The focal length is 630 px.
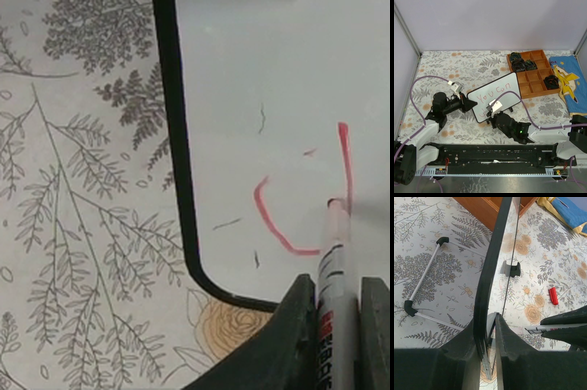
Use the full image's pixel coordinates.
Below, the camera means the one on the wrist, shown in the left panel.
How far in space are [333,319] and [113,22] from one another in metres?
0.243

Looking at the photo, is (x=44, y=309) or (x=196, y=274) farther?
(x=44, y=309)

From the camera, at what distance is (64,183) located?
0.303 m

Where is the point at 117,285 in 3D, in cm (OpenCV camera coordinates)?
(-3.1, 3.8, 27.7)

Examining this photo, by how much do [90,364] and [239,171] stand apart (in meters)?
0.112

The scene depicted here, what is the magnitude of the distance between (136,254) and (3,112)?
10.1 centimetres

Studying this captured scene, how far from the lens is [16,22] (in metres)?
0.347

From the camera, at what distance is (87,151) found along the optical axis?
12.09 inches

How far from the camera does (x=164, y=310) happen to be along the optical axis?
0.879 feet

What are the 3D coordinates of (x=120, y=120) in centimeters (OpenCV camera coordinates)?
(-3.2, -3.4, 31.0)

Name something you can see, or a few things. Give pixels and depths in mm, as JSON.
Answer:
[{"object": "grey marker", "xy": [331, 297], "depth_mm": 141}]

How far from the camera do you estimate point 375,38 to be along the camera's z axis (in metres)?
0.161

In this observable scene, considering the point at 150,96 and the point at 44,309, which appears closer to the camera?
the point at 44,309

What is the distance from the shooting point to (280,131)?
7.49 inches

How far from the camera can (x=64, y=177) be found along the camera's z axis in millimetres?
304

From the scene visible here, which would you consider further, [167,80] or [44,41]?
[44,41]

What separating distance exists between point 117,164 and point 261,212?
0.354 ft

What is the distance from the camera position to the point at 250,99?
0.614 ft
